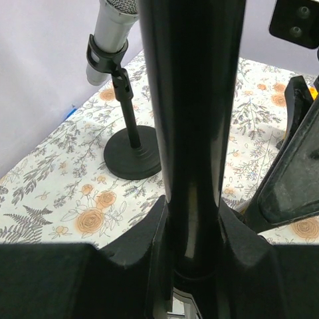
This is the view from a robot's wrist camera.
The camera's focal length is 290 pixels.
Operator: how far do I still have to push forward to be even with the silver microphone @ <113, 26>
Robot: 7.9 inches
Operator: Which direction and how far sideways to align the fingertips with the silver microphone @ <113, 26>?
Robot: left by 3.2 inches
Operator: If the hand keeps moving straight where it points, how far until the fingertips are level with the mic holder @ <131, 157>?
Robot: 9.0 inches
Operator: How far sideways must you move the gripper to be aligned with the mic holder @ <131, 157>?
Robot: left by 4.3 inches
